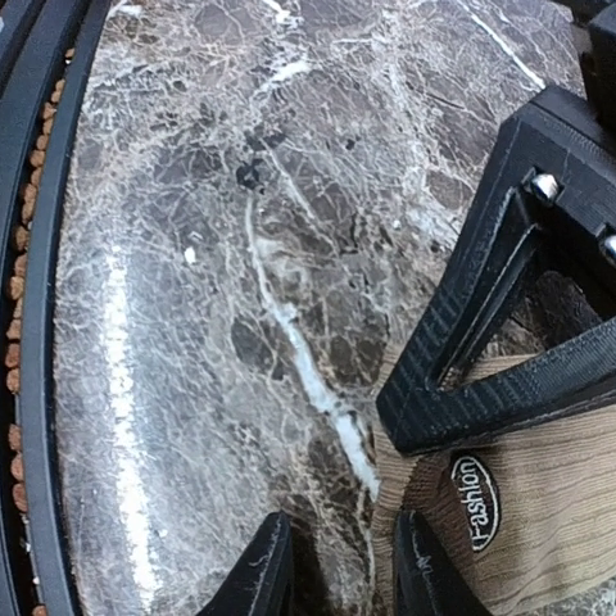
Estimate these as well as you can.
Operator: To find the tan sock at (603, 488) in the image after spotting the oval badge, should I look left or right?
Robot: right
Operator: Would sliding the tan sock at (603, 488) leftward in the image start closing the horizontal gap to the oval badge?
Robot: yes
